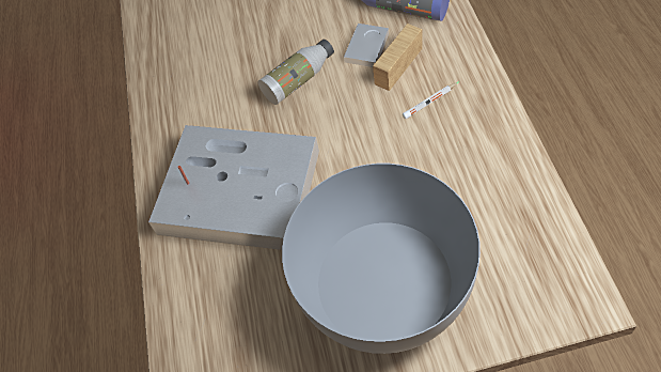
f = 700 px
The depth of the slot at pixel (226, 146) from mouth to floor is 16 mm.
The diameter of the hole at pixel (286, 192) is 32 mm.
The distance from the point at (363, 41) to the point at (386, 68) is 107 mm.
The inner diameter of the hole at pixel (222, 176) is 17 mm.
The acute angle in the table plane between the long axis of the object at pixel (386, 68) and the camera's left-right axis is 56 degrees.
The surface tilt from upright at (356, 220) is 34 degrees.
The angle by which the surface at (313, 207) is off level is 83 degrees.
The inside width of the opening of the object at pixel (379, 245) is 238 mm.
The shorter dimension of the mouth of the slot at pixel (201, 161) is 16 mm.
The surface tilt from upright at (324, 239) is 31 degrees.
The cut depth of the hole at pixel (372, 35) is 3 mm.
